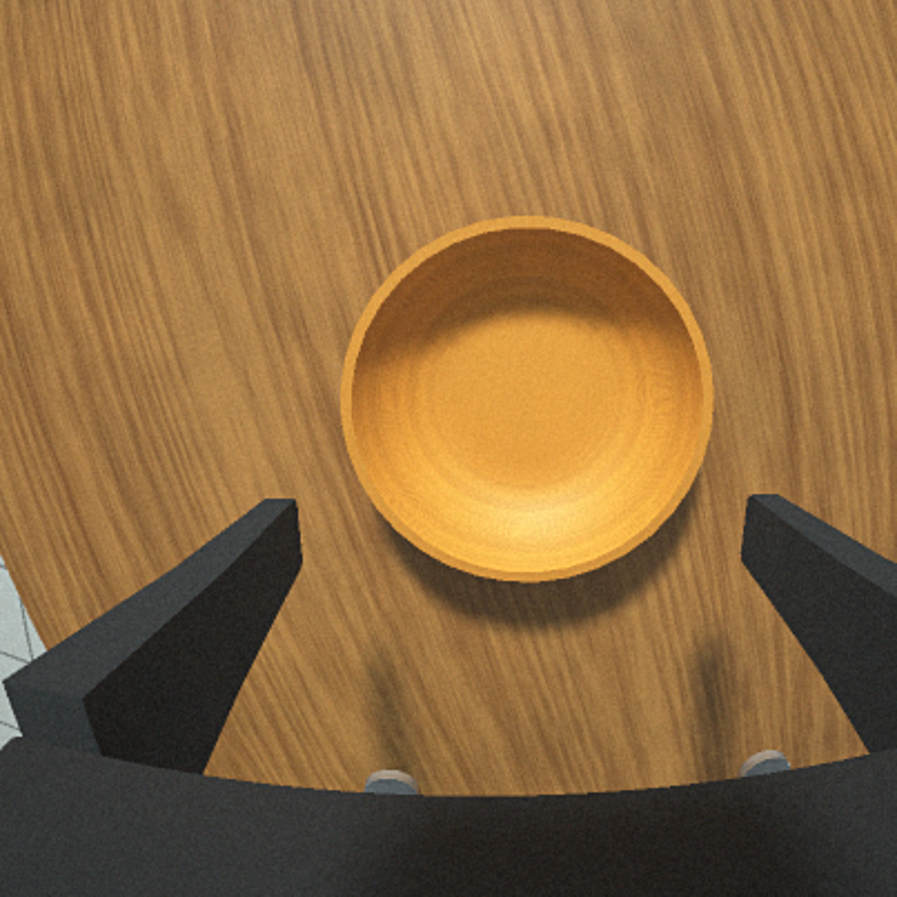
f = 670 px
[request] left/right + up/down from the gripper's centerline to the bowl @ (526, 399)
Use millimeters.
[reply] 3 to the right; 21 up
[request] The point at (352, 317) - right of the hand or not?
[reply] No
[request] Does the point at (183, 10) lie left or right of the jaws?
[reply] left
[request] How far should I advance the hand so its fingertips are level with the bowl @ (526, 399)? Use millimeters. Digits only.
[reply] 50
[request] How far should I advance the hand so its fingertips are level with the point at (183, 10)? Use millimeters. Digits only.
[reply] 58
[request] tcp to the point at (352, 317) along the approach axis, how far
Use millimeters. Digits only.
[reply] 56
